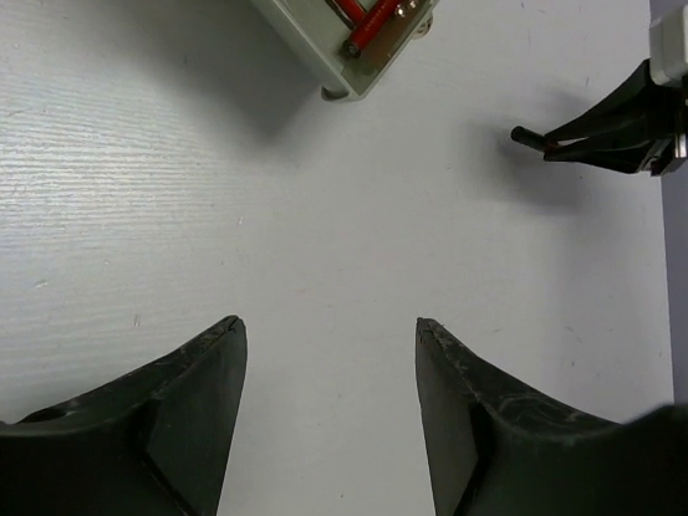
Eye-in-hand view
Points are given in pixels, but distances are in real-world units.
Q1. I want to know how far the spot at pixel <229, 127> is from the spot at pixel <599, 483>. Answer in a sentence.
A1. From the spot at pixel <229, 127> to the spot at pixel <599, 483> it is 11.4 inches.

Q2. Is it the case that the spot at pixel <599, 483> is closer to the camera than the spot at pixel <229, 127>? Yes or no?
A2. Yes

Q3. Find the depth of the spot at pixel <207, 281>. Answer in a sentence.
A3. Seen from the camera, the spot at pixel <207, 281> lies at a depth of 11.3 inches.

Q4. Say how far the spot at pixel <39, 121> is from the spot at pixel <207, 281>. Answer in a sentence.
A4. The spot at pixel <39, 121> and the spot at pixel <207, 281> are 4.6 inches apart.

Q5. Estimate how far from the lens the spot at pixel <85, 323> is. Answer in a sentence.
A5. The spot at pixel <85, 323> has a depth from the camera of 9.8 inches.

